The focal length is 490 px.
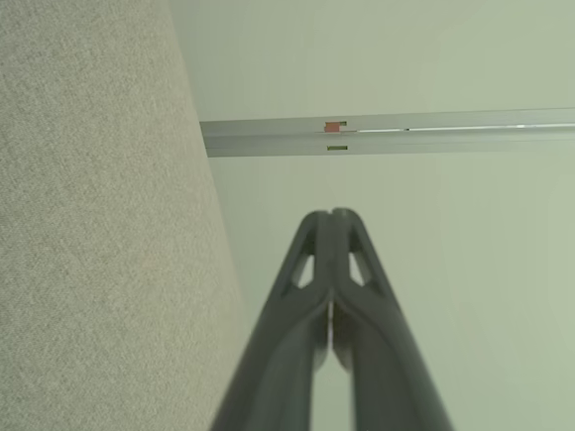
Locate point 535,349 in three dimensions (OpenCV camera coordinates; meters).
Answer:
(0.536, 0.289, 1.018)

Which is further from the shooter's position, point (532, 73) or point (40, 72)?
point (532, 73)

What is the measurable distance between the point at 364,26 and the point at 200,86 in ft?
0.886

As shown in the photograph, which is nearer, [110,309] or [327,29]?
[110,309]

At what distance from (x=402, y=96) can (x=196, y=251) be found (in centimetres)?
45.3

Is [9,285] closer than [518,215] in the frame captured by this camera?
Yes

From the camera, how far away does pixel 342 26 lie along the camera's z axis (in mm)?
686

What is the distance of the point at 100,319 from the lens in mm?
277

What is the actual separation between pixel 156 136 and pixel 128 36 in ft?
0.232

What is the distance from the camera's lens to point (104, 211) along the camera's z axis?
28.1 cm

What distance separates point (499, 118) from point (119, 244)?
640 millimetres

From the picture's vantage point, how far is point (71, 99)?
0.812ft

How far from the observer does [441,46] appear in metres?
0.684

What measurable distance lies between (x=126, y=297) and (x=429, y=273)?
74.5 centimetres

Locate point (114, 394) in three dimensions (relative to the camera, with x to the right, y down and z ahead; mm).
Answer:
(-102, 106, 294)

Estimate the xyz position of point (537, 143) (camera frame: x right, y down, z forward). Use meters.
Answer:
(0.404, -0.117, 0.753)

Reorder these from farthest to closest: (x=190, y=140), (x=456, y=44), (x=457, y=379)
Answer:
1. (x=457, y=379)
2. (x=456, y=44)
3. (x=190, y=140)

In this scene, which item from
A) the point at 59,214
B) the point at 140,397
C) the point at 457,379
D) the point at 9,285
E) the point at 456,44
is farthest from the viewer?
the point at 457,379

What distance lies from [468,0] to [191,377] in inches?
23.31

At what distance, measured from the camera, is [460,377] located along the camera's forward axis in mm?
1105

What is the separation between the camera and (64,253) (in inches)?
9.67

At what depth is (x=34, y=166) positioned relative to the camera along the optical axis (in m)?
0.222

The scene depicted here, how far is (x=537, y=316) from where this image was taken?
964 millimetres
